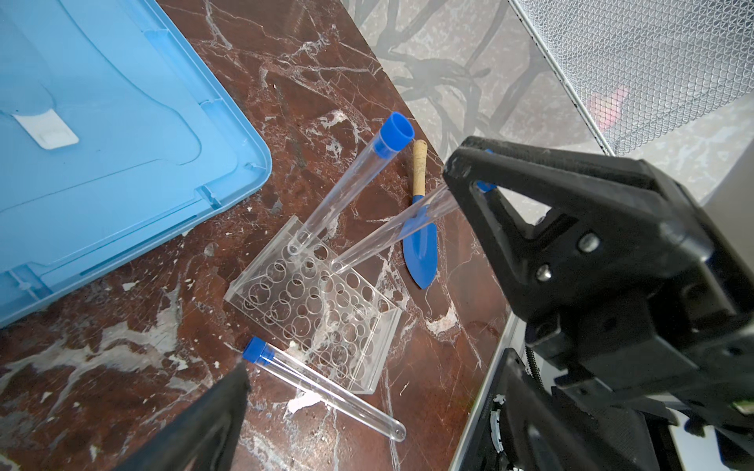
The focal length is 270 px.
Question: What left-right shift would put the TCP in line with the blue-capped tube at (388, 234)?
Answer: right 1.1 centimetres

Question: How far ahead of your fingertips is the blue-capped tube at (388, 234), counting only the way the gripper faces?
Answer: 10.5 centimetres

